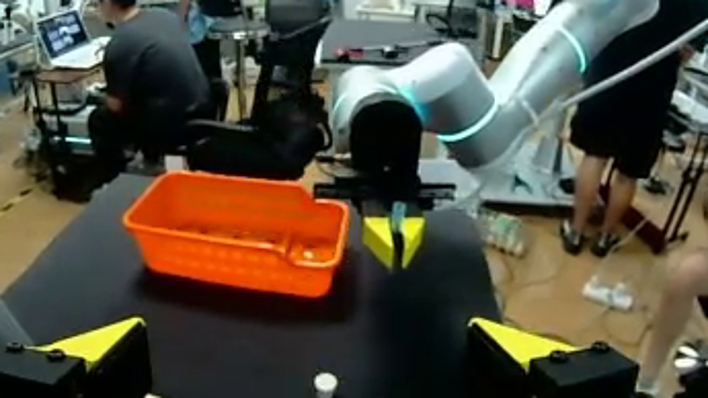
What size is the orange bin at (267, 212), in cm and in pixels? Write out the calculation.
Physical size ~ 32.1 cm
Opposite edges: (126, 217), (346, 245)
Size in pixels = sqrt((346 - 126)**2 + (245 - 217)**2) = 222 px
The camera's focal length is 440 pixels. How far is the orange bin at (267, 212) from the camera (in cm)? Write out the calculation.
Depth = focal length * physical size / size in pixels = 440 * 32.1 / 222 = 63.6 cm
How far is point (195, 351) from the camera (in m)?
0.467
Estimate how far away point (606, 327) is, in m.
1.351
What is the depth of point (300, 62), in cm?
157.0
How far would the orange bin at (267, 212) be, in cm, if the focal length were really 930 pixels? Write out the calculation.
Depth = focal length * physical size / size in pixels = 930 * 32.1 / 222 = 134.5 cm
